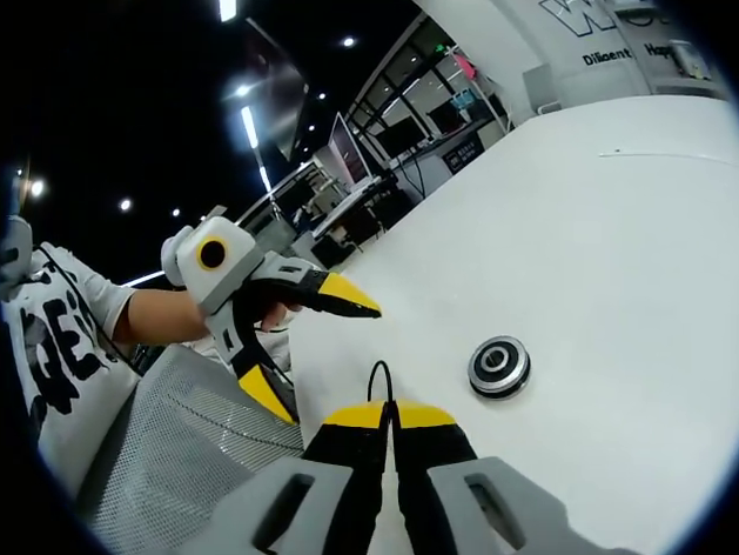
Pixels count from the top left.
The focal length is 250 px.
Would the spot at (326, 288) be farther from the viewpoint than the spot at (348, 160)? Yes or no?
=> No
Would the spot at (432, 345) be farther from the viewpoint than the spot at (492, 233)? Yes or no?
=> No
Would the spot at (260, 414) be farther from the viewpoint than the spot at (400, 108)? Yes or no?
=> No
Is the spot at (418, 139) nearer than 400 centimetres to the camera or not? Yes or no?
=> Yes
